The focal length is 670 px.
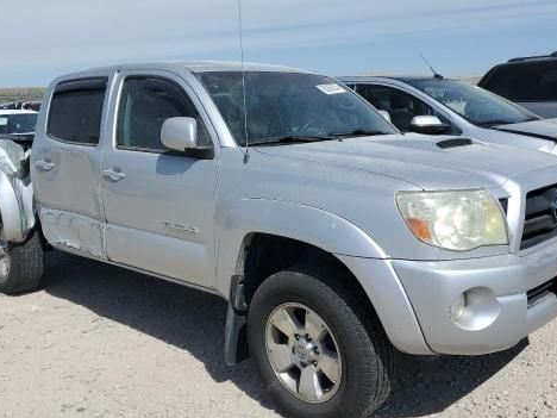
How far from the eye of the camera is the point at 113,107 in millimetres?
4564

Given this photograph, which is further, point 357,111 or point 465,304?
point 357,111

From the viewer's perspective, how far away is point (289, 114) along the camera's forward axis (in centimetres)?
425

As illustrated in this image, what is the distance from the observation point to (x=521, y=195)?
3196 mm

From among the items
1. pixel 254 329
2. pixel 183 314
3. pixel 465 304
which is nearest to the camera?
pixel 465 304

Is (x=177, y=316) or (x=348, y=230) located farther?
(x=177, y=316)

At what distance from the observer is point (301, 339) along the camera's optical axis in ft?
11.3

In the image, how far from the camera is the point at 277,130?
160 inches

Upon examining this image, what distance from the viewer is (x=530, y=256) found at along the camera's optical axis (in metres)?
3.19

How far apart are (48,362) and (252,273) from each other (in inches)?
66.4

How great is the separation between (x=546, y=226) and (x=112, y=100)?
9.45ft

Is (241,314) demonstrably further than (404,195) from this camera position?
Yes

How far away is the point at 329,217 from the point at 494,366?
1674mm

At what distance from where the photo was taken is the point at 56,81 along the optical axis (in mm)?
5385

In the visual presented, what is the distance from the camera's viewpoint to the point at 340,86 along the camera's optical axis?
4910 mm

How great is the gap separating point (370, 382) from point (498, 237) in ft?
2.95

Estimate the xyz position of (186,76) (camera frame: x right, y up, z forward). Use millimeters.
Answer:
(-575, 822, 4161)

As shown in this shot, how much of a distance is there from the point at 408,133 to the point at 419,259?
70.5 inches

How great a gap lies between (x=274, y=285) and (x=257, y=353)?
1.45 feet

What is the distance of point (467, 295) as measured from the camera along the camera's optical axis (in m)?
3.00

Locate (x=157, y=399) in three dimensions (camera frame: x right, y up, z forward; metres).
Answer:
(-0.70, -1.11, 3.82)

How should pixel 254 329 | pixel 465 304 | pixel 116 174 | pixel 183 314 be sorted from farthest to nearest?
pixel 183 314 → pixel 116 174 → pixel 254 329 → pixel 465 304

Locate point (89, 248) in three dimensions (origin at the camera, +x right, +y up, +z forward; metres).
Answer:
(-1.36, -0.28, 4.78)
